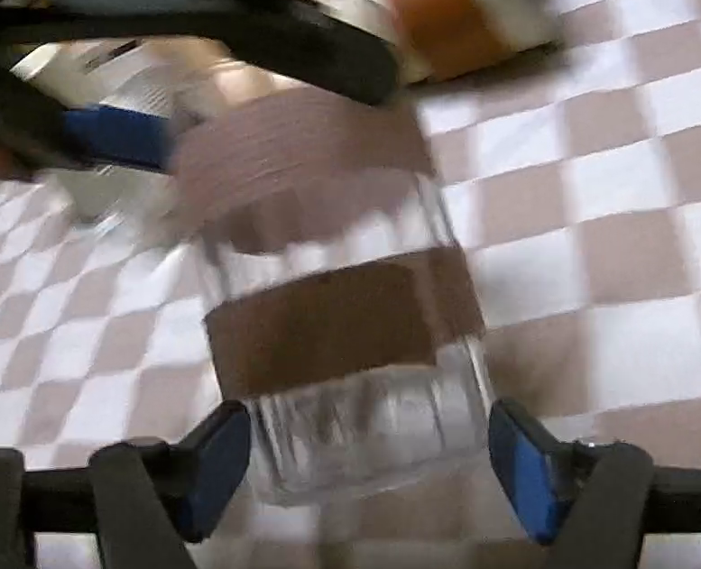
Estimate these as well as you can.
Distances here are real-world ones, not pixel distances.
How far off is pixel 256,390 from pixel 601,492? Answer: about 0.071 meters
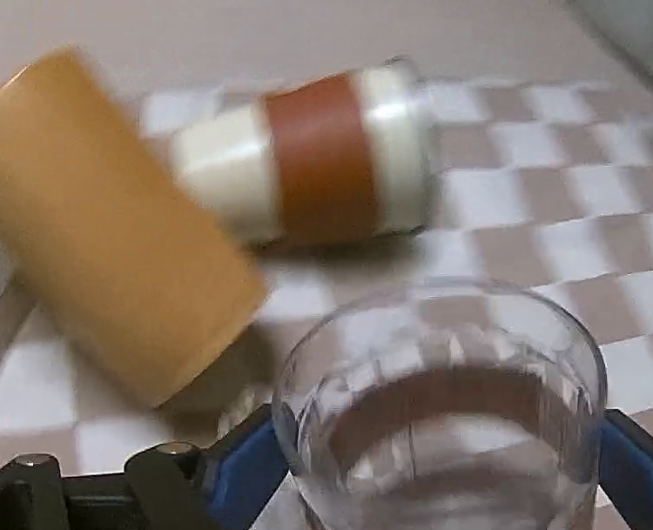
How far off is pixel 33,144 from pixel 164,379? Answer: about 0.091 meters
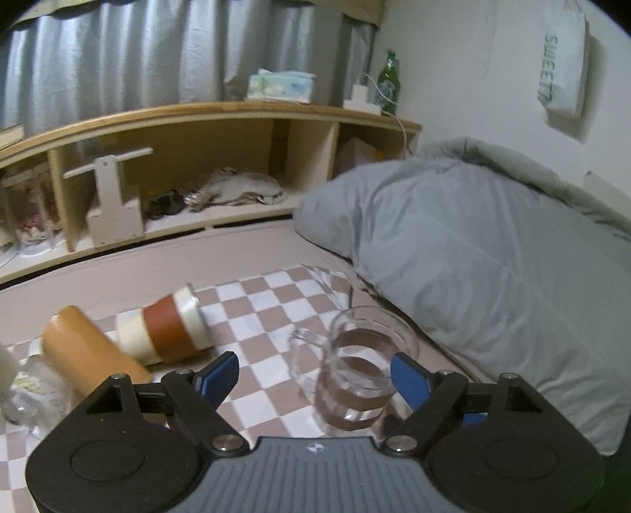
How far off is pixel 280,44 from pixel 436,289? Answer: about 0.921 meters
